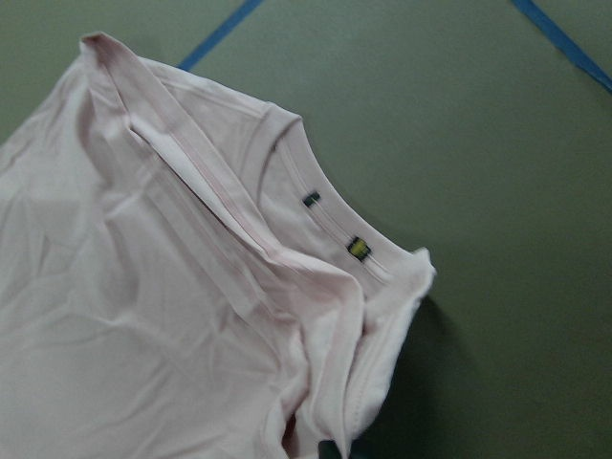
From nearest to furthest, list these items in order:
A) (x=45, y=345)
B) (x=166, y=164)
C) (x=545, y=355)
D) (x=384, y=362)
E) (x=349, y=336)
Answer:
(x=384, y=362) → (x=349, y=336) → (x=545, y=355) → (x=166, y=164) → (x=45, y=345)

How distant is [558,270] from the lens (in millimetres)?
281

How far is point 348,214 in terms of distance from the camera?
11.92 inches

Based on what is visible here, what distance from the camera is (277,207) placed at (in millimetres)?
311

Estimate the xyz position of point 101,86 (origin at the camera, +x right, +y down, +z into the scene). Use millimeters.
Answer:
(-152, -105, 328)

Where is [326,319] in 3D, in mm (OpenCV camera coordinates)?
(12, 56, 270)

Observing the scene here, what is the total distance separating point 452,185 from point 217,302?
179mm

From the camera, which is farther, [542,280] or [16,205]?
[16,205]

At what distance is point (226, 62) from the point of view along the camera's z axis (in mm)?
341

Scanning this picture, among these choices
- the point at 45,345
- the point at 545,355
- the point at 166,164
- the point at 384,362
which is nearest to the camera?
the point at 384,362

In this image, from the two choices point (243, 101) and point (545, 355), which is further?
point (243, 101)

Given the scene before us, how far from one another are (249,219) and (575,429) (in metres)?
0.244

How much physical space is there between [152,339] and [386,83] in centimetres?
24.6

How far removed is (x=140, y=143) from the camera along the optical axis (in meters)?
0.320

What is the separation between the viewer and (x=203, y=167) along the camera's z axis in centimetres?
31.3

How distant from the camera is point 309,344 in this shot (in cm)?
27.3

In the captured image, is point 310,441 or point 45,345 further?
point 45,345

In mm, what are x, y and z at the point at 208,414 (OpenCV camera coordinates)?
(-67, 128, 302)

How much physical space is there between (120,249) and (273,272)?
120 millimetres

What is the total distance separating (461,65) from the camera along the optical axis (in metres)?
0.303

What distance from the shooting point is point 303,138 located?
31.6 cm

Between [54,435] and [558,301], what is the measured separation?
365 mm

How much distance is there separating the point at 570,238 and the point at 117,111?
0.325 metres
